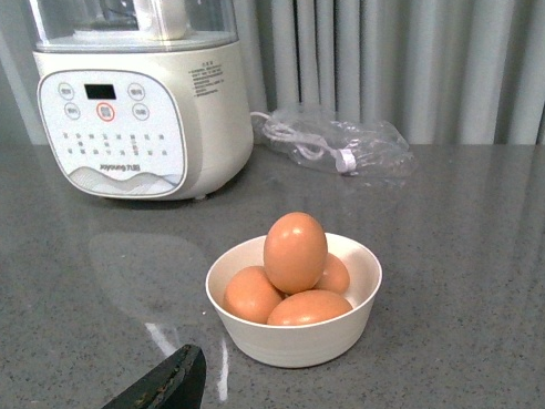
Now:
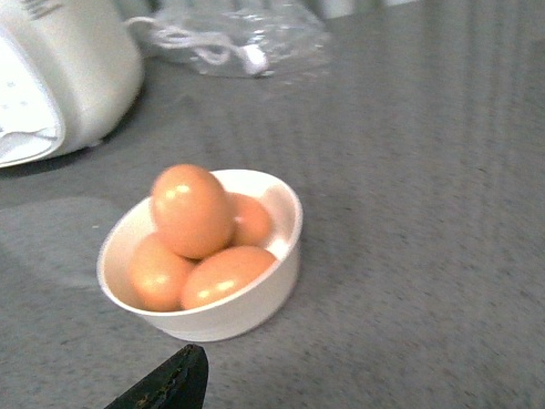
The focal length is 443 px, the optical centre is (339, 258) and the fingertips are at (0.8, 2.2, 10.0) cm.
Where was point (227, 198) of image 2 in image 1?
[325, 249]
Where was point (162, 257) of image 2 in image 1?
[259, 283]
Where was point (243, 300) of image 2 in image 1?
[316, 333]
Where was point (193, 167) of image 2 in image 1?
[309, 218]
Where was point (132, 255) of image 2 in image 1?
[235, 274]
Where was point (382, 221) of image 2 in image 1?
[442, 304]
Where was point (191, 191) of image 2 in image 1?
[303, 235]
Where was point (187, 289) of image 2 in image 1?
[274, 312]
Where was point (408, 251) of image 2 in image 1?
[463, 332]
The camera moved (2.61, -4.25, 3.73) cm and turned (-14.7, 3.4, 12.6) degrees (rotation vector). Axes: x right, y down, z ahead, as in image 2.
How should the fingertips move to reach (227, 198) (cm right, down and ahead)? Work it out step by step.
Match in image 1: (325, 249)
Lens distortion: small
Without the rotation = (325, 249) rotated by (14.7, -3.4, -12.6) degrees = (283, 139)
Shift in y = 139 − 198 = -59 px
Pixels from centre = 139 − 258 = -119 px
Depth = (focal length × move down − pixels from centre × move ahead) ÷ shift = (443 × (-4.25) − (-119) × 3.73) ÷ (-59) = (-1882.75 − (-443.87)) ÷ (-59) = -1438.88 ÷ (-59) = 24.4 cm
Right of the camera = (x − centre x) × depth ÷ focal length = (227 − 339) × 24.4 ÷ 443 = -6.2 cm
Down from the camera = (y − centre y) × depth ÷ focal length = (198 − 258) × 24.4 ÷ 443 = -3.3 cm
Offset = (right, down, depth) − fingertips = (-6.2, -3.3, 24.4) − (0.8, 2.2, 10.0) = (-7.0, -5.5, 14.4) cm
Is that point where the fingertips would close? no
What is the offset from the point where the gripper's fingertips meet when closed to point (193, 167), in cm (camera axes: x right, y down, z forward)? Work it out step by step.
Match in image 1: (309, 218)
Lens distortion: small
Without the rotation = (309, 218) rotated by (14.7, -3.4, -12.6) degrees = (258, 110)
Shift in x = 258 − 193 = 65 px
Pixels from centre = 258 − 339 = -81 px
Depth = (focal length × move right − pixels from centre × move ahead) ÷ shift = (443 × 2.61 − (-81) × 3.73) ÷ 65 = (1156.23 − (-302.13)) ÷ 65 = 1458.36 ÷ 65 = 22.4 cm
Right of the camera = (x − centre x) × depth ÷ focal length = (193 − 339) × 22.4 ÷ 443 = -7.4 cm
Down from the camera = (y − centre y) × depth ÷ focal length = (167 − 258) × 22.4 ÷ 443 = -4.6 cm
Offset = (right, down, depth) − fingertips = (-7.4, -4.6, 22.4) − (0.8, 2.2, 10.0) = (-8.2, -6.8, 12.4) cm
Is that point where the fingertips would close? no
